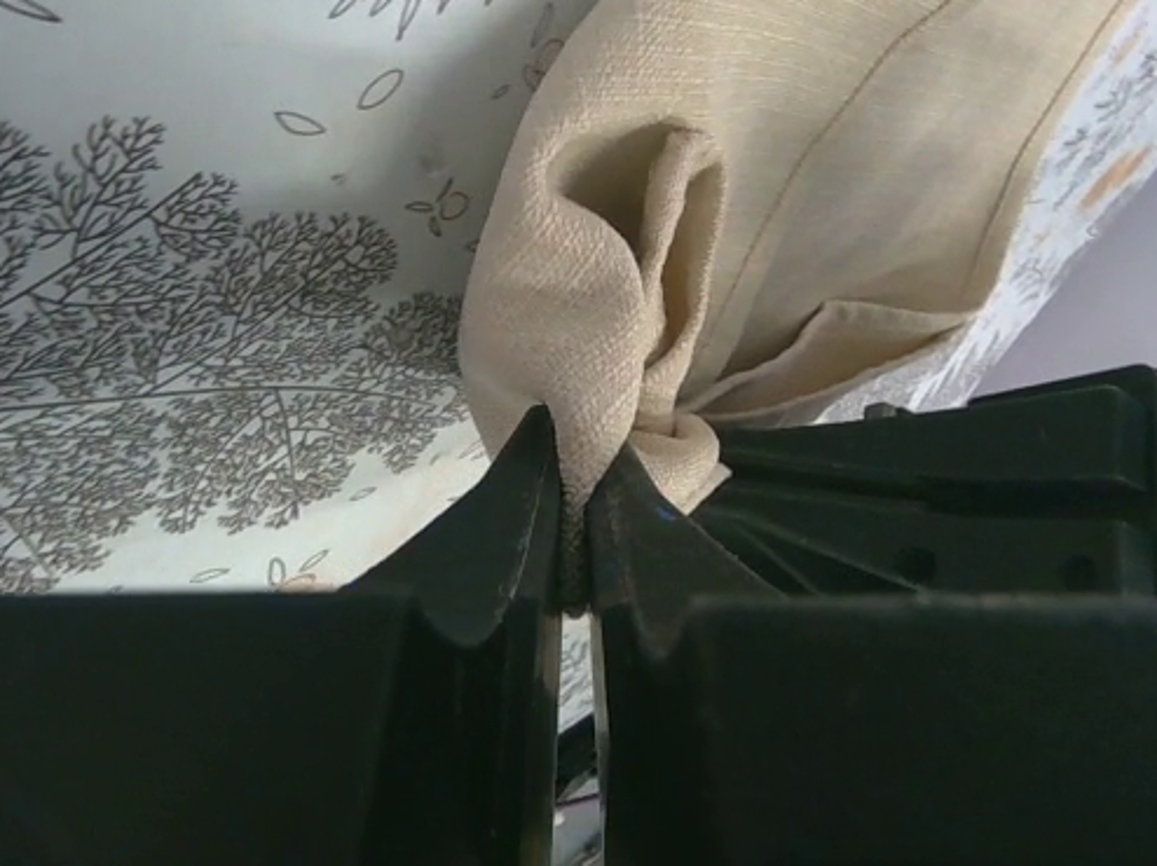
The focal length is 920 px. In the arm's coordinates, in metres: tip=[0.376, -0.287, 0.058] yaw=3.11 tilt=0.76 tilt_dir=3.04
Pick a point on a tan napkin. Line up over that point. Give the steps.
Tan napkin: at (771, 169)
Spot straight below the gripper: (438, 302)
Gap right in the picture: about 0.083 m
Gap up in the picture: about -0.014 m (measured parallel to the ground, though from here the point appears above the landing spot)
Picture right, in the arm's axes = (cos(yaw), sin(yaw)) = (cos(3.11), sin(3.11)) = (-1.000, 0.032)
Picture up, in the arm's axes = (-sin(yaw), cos(yaw)) = (-0.032, -1.000)
Move = gap right * picture right + gap up * picture up = 0.083 * (-1.000, 0.032) + (-0.014) * (-0.032, -1.000) = (-0.083, 0.017) m
Goal = tip + move = (0.376, -0.287) + (-0.083, 0.017) = (0.293, -0.270) m
Length of the move = sqrt((-0.083)^2 + 0.017^2) = 0.085 m
Lined up before the move (within 0.02 m)? 0.085 >= 0.02, so no
